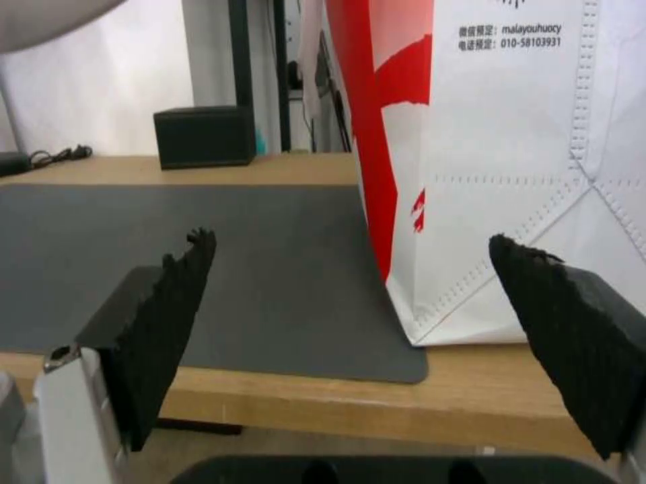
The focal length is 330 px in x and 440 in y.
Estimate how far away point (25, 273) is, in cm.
40.5
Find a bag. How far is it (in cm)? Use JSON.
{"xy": [498, 109], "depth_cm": 22.6}
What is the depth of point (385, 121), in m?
0.243
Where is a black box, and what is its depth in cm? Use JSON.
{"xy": [214, 135], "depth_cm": 74.8}
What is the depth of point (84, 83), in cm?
89.7
